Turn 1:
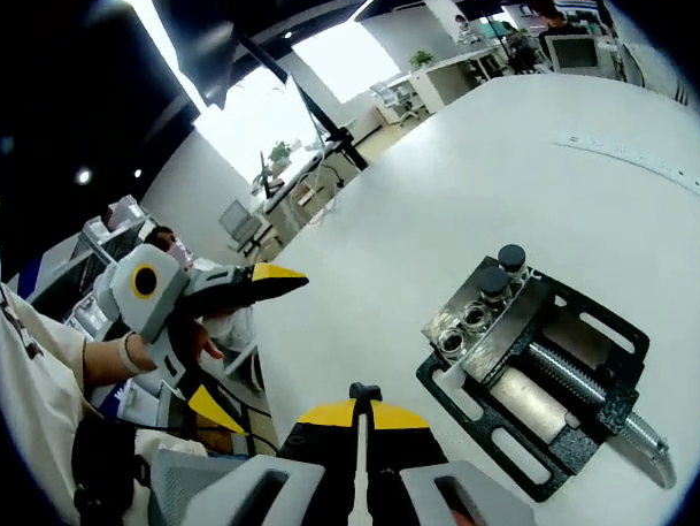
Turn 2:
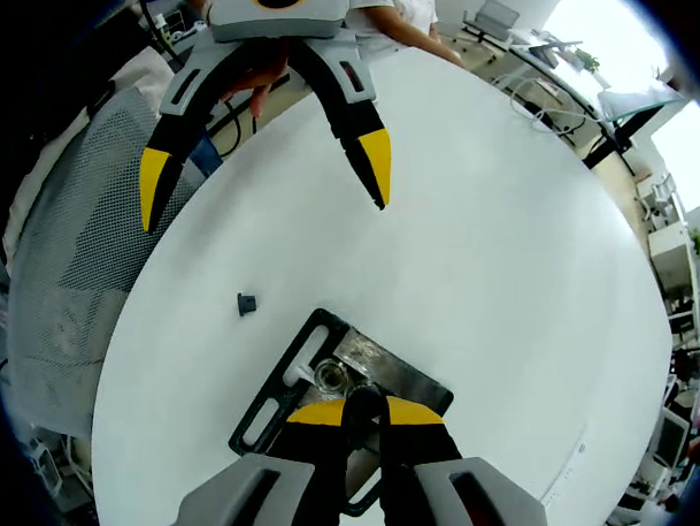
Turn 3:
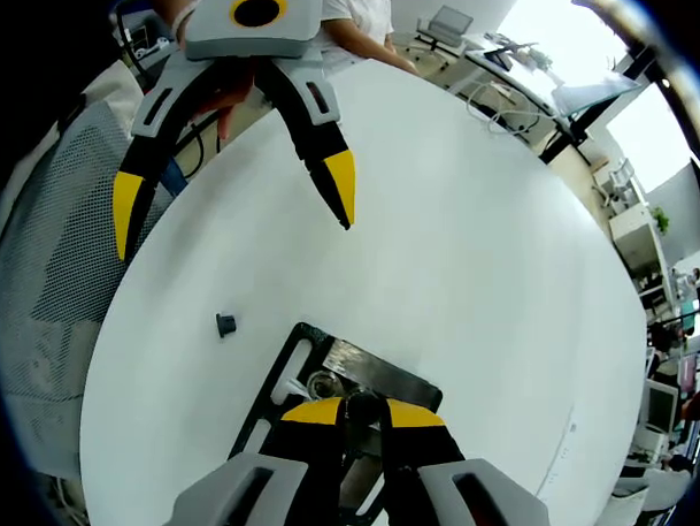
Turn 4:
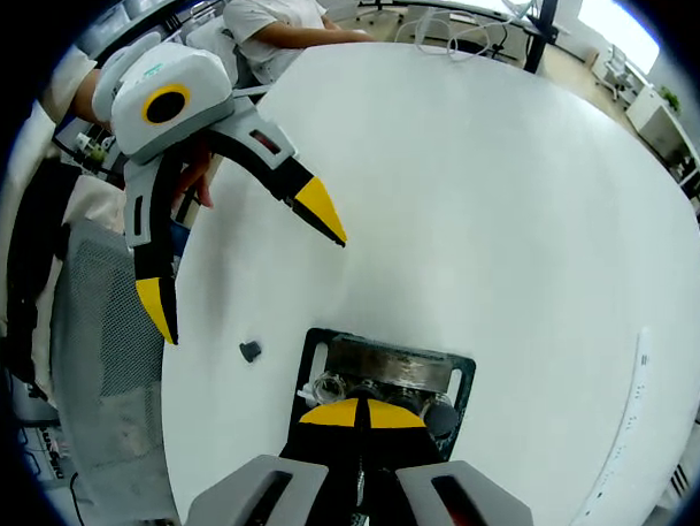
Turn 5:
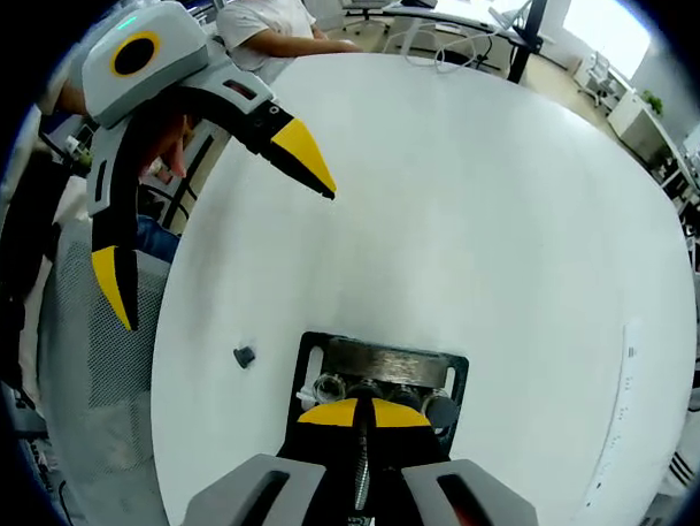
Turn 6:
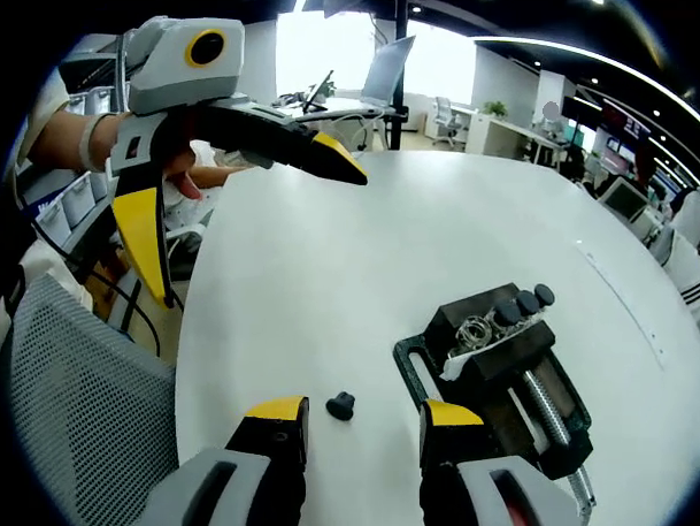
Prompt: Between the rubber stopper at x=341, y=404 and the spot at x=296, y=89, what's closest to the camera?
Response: the rubber stopper at x=341, y=404

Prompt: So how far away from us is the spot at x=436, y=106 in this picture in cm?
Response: 321.5 cm

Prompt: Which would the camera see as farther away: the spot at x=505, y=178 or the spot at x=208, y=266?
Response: the spot at x=505, y=178

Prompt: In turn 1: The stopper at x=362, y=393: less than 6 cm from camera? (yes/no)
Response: no

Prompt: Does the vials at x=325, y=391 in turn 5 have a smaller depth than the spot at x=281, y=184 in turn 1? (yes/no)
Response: yes

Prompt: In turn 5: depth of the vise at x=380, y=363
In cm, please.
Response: 13.4 cm

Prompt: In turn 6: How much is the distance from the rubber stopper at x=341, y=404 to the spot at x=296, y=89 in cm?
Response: 408.7 cm

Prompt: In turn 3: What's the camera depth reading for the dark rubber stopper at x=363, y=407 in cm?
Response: 11.1 cm

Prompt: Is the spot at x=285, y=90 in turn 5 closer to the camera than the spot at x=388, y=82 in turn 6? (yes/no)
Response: yes

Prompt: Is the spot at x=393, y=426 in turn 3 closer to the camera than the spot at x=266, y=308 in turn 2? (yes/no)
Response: yes

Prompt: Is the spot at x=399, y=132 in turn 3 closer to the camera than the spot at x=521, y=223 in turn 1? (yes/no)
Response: no

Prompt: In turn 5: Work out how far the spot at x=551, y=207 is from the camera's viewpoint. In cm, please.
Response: 21.3 cm

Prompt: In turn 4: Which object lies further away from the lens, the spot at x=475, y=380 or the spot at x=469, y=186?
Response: the spot at x=469, y=186

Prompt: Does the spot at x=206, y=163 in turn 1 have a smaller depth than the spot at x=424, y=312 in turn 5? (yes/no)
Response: no

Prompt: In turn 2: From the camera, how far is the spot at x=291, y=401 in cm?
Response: 16.2 cm

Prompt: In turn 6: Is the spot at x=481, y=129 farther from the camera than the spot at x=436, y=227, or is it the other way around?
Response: the spot at x=481, y=129

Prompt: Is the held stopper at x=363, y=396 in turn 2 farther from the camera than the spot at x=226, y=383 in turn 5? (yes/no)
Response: no

